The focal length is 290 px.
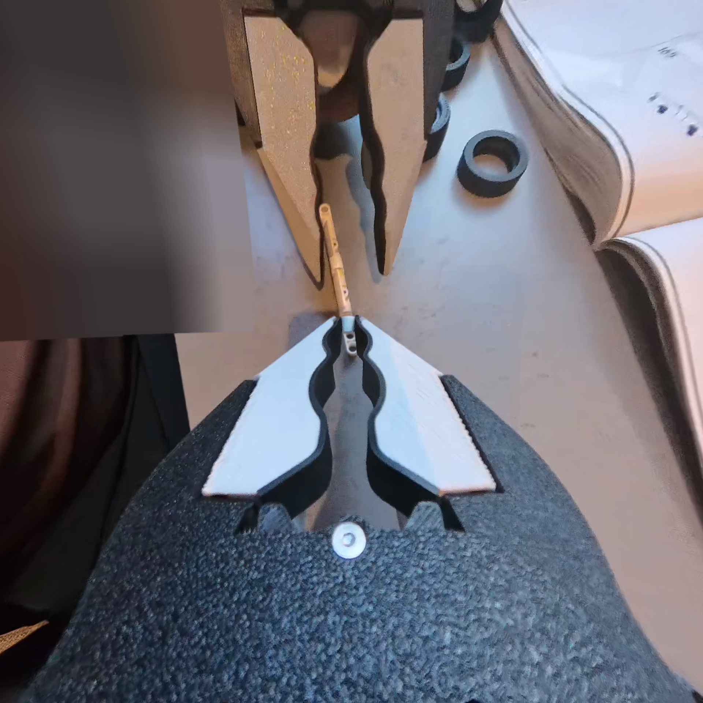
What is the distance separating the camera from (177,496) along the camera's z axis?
6.2cm

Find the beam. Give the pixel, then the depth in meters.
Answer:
(337, 266), 0.156 meters

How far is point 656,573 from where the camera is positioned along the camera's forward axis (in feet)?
0.504

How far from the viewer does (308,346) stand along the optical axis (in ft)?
0.369

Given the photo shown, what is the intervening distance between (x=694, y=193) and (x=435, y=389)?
221 millimetres

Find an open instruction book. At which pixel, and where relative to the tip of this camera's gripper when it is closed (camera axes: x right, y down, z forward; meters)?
(608, 95), offset (0.161, -0.146, 0.031)

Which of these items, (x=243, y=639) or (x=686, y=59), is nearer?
(x=243, y=639)

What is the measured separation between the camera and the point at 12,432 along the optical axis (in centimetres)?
18.1

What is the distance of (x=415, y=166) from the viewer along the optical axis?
0.462 ft

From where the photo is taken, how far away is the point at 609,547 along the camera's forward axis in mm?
157

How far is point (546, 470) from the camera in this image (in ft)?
0.224

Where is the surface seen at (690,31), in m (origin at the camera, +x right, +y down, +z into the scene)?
(0.229, -0.216, 0.199)

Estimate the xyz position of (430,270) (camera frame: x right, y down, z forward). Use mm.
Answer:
(52, -53, 194)

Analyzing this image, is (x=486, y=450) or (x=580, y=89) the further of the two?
(x=580, y=89)

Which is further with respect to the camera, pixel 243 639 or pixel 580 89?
pixel 580 89

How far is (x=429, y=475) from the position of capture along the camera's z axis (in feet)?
0.219

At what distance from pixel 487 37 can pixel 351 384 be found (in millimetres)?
298

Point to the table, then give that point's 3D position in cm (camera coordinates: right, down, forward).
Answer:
(492,163), at (10.1, -13.4, 21.1)

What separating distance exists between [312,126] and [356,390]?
5.22 inches

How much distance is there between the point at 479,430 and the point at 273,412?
0.185 feet
